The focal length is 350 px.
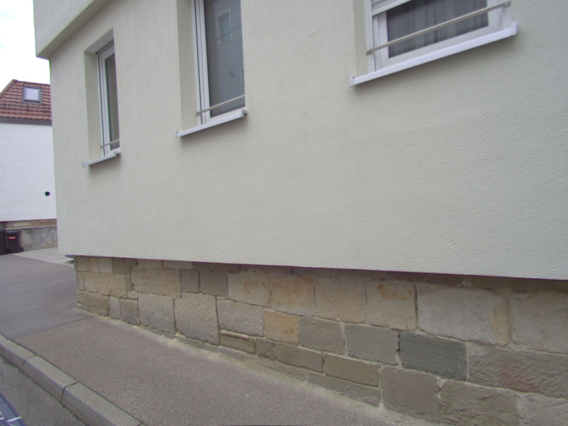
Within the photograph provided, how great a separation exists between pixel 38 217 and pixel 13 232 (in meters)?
1.22

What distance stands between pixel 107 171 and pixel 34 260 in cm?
1043

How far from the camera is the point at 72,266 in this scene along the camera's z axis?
9.86 m

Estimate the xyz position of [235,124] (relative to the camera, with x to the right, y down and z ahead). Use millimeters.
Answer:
(-405, -705, 2894)

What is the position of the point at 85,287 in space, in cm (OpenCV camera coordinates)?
(-944, 341, 1635)

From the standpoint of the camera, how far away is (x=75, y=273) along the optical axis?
8.61 meters

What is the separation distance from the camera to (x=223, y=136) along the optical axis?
2974 mm

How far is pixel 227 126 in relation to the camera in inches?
116

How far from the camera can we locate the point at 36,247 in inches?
598

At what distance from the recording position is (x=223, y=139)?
2.96m

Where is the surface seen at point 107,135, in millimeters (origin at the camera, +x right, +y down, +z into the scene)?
(-2364, -1015, 4627)

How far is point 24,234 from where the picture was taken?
1495 cm

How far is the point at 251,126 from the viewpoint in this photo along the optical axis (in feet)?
9.11

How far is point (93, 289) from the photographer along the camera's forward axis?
54.2 ft

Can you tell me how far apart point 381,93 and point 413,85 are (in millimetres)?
186

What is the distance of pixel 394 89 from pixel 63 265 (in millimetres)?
10803
